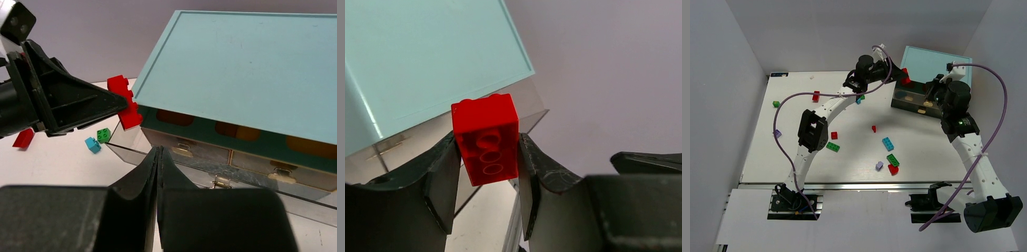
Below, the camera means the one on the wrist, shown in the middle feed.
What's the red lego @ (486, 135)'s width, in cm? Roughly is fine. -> About 3 centimeters.
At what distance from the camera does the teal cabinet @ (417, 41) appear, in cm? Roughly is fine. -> About 20 centimeters.
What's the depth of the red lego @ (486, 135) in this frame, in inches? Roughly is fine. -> About 5 inches.
